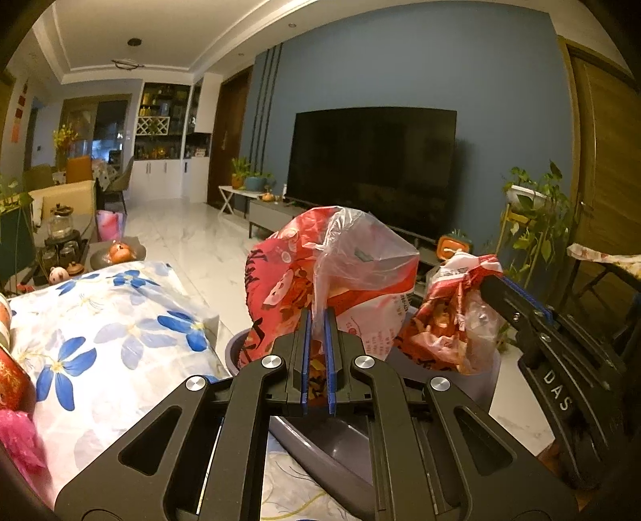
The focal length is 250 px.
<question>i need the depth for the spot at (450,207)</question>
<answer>roughly 1.41 meters</answer>
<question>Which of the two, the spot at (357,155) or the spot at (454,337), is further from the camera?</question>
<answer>the spot at (357,155)</answer>
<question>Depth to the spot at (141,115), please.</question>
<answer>roughly 3.12 meters</answer>
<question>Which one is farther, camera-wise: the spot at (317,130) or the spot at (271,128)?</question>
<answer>the spot at (271,128)</answer>
